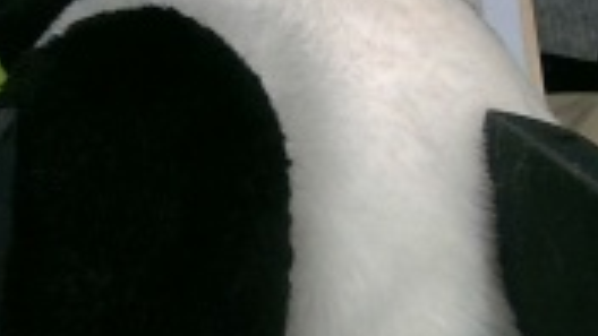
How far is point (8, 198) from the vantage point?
93 mm

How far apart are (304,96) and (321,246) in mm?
20

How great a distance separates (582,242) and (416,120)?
26 mm

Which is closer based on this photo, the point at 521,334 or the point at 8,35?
the point at 521,334

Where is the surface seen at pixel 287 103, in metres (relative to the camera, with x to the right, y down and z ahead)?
(-0.002, -0.009, 0.099)

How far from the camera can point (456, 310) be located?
0.303ft

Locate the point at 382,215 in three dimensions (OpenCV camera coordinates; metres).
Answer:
(0.010, 0.006, 0.094)

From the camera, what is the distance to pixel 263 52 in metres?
0.106

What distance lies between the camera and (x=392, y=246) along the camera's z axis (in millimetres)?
93

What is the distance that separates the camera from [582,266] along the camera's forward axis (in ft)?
0.265

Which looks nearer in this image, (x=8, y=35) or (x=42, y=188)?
(x=42, y=188)

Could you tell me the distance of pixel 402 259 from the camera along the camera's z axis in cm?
9.3

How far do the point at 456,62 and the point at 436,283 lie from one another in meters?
0.032

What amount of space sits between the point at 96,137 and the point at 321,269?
36 mm

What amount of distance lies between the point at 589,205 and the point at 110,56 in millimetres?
66

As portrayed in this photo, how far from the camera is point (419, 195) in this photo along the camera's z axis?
0.095 m

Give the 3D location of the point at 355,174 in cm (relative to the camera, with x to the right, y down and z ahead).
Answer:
(0.7, 0.1, 9.5)

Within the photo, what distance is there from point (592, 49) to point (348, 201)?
1.110 meters

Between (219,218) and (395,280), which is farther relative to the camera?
(219,218)

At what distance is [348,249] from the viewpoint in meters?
0.092

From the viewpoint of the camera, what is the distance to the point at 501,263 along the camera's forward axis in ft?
0.316
